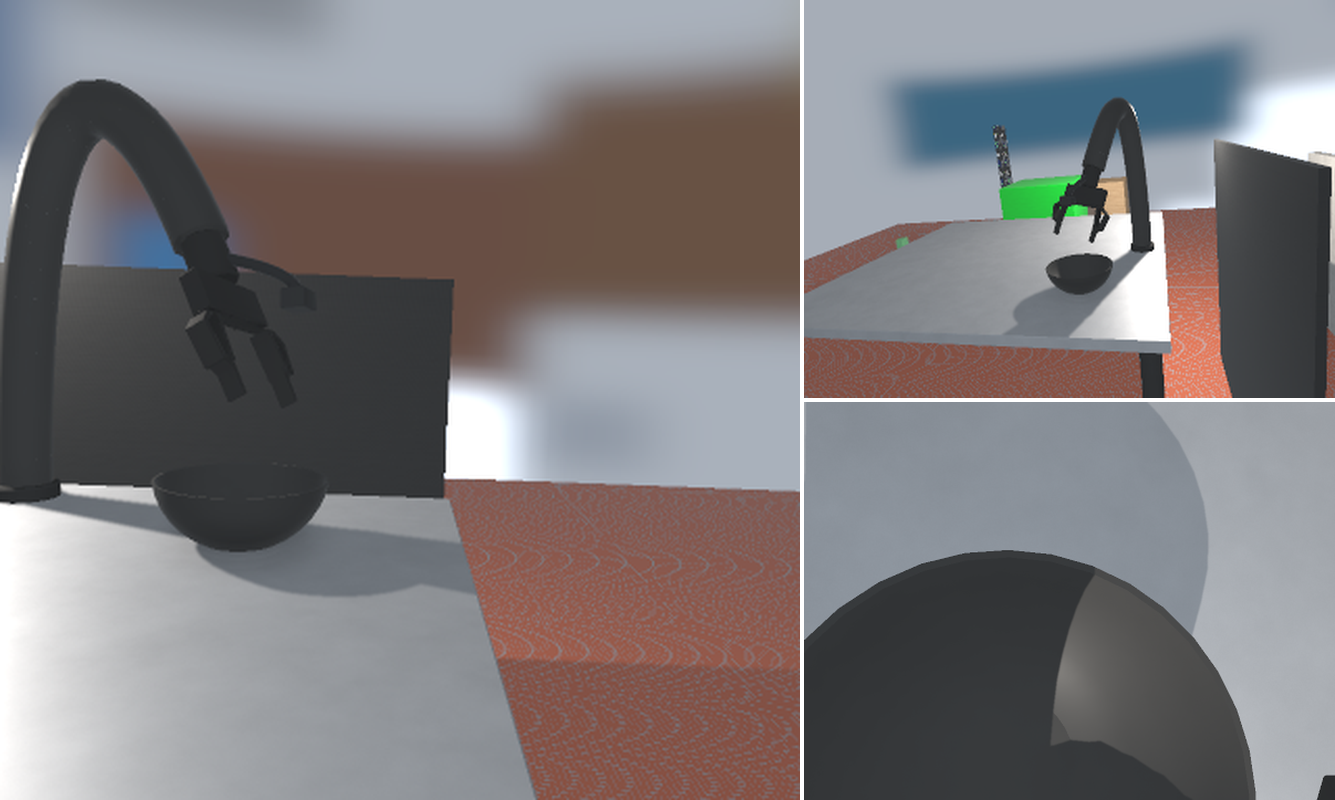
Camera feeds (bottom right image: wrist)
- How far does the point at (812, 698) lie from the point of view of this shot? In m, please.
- About 0.194 meters.
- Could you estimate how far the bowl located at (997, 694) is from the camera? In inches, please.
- 10.0 inches from the camera.
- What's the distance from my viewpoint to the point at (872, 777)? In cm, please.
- Around 22.8 centimeters.
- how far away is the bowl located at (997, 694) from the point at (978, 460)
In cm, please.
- Roughly 12.8 centimeters in a straight line.
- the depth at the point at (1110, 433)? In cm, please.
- Around 28.9 centimeters.
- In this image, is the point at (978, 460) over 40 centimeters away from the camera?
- no
